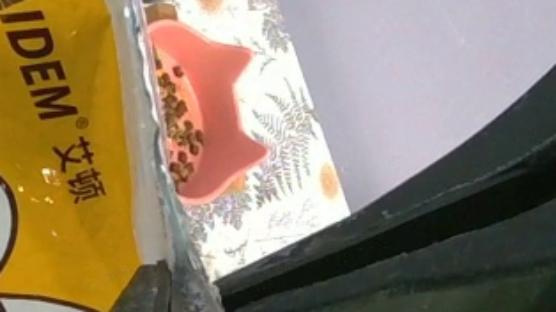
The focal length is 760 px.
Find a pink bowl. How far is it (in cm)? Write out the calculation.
Pixel: (215, 62)
Opposite edges: (198, 33), (226, 187)
Size in the image = √((226 − 198)² + (187 − 33)²) = 157 px
Actual size ≈ 11.1 cm
Distance from the camera = focal length × actual size / size in the image = 760 × 11.1 / 157 = 53.7 cm
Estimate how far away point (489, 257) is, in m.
0.138
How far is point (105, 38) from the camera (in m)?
0.146
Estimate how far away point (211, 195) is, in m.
0.534
